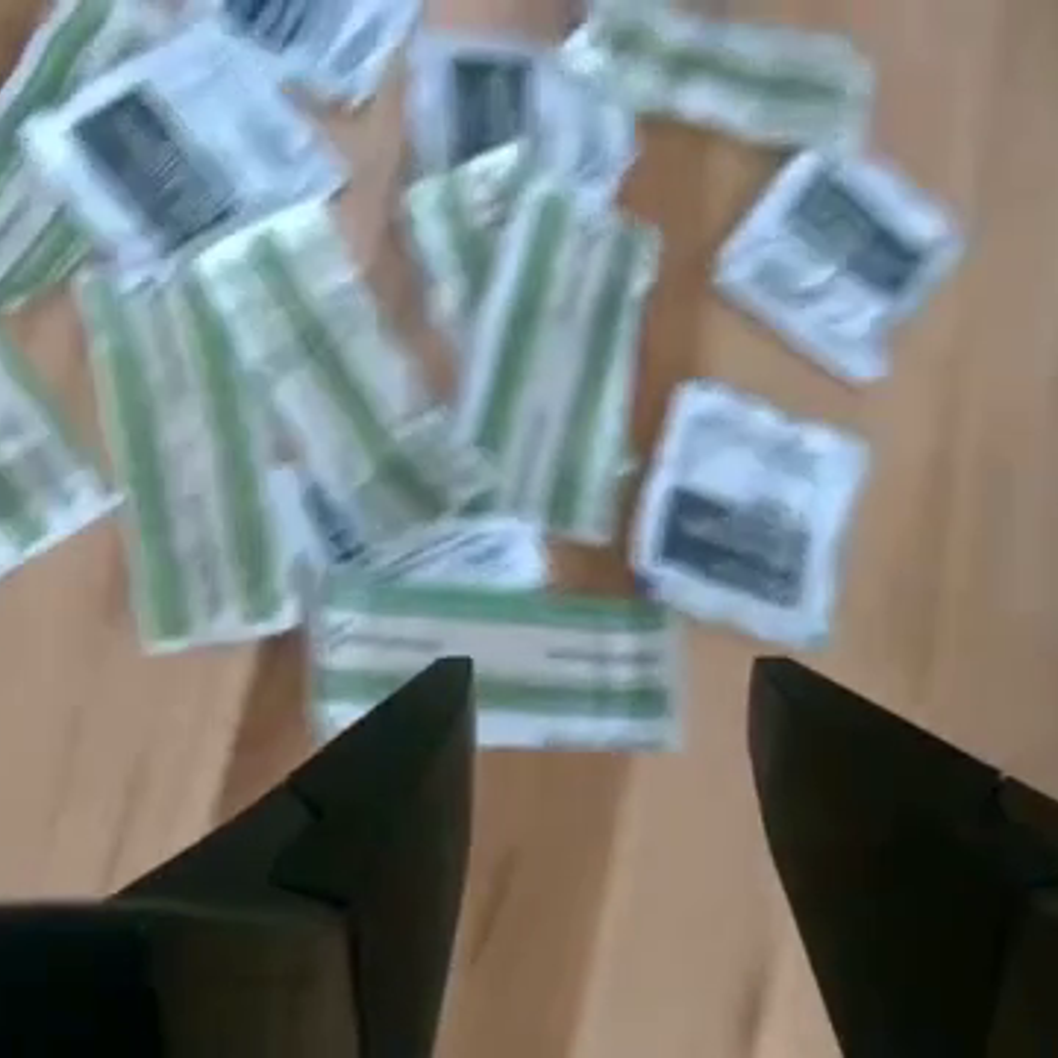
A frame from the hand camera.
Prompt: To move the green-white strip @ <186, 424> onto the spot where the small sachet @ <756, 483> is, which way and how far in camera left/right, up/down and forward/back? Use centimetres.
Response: right: 13.1, down: 1.2 and forward: 2.4

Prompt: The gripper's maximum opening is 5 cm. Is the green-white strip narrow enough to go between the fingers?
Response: yes

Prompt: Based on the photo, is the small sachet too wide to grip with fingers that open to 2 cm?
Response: yes

